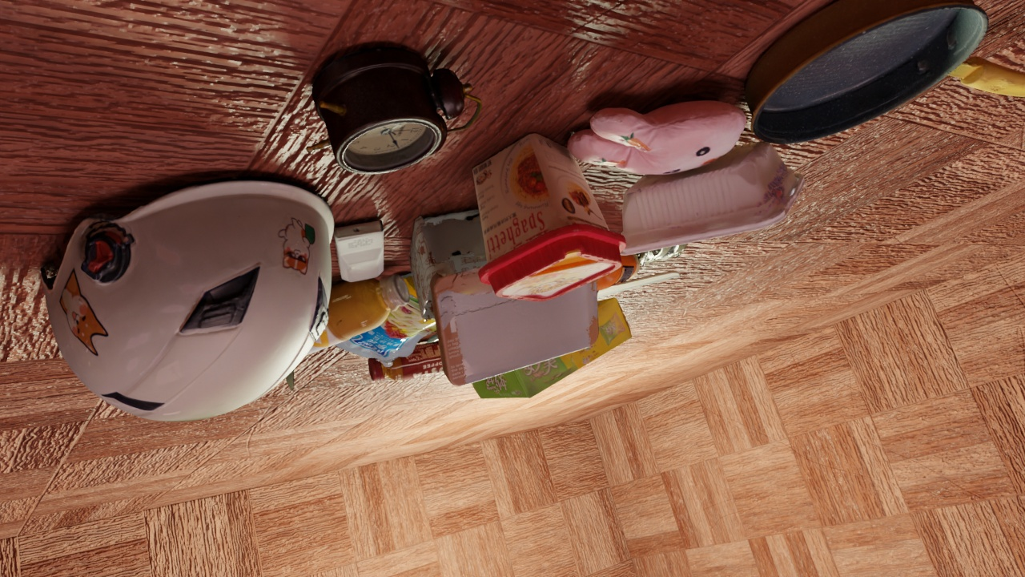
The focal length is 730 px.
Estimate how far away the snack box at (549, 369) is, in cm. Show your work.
Opposite edges: (481, 398), (621, 307)
True span across the view ≈ 25.3 cm
Span in the image = √((621 − 481)² + (398 − 307)²) = 167 px
Depth = focal length × true span ÷ span in the image = 730 × 25.3 ÷ 167 = 110.6 cm
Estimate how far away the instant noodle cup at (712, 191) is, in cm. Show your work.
Opposite edges: (621, 214), (803, 178)
True span across the view ≈ 18.7 cm
Span in the image = √((803 − 621)² + (214 − 178)²) = 186 px
Depth = focal length × true span ÷ span in the image = 730 × 18.7 ÷ 186 = 73.4 cm
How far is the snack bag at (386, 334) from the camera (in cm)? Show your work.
Opposite edges: (411, 276), (340, 348)
True span across the view ≈ 13.4 cm
Span in the image = √((411 − 340)² + (348 − 276)²) = 101 px
Depth = focal length × true span ÷ span in the image = 730 × 13.4 ÷ 101 = 96.9 cm
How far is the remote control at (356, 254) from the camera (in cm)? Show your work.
Opposite edges: (359, 223), (359, 281)
True span across the view ≈ 6.1 cm
Span in the image = 281 − 223 = 58 px
Depth = focal length × true span ÷ span in the image = 730 × 6.1 ÷ 58 = 76.8 cm
